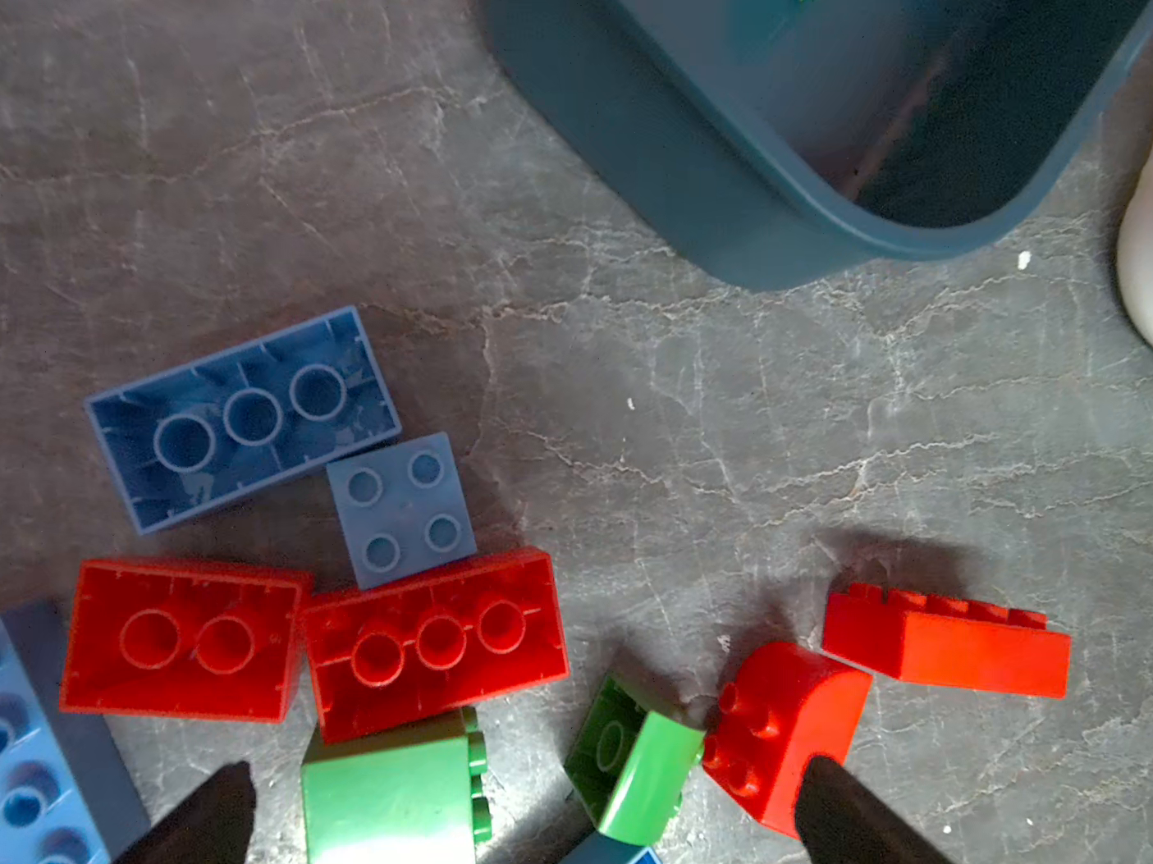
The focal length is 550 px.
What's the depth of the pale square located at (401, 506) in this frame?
Approx. 15 centimetres
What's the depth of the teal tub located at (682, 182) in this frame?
Approx. 14 centimetres
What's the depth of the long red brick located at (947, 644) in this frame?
Approx. 16 centimetres
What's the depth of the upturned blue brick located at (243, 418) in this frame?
Approx. 14 centimetres
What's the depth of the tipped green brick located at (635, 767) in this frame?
Approx. 15 centimetres
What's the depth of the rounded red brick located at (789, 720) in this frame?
Approx. 16 centimetres
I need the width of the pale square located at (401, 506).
Approx. 3 centimetres
